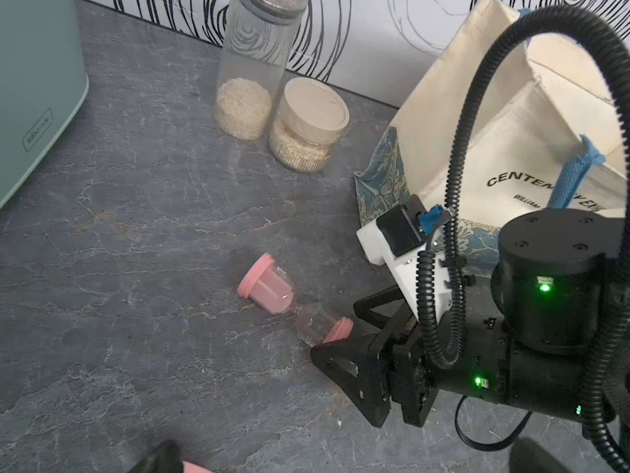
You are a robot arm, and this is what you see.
what's the in-plane offset to the canvas bag at [548, 123] from the tool tip's line
(Unit: millimeters) Return JSON. Positive means left and down. Answer: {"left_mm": -156, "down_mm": -49}
Is the canvas bag at [548, 123] beyond where the jaws end up after a 300 mm advance along their pointing direction? Return JSON. Answer: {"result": false}
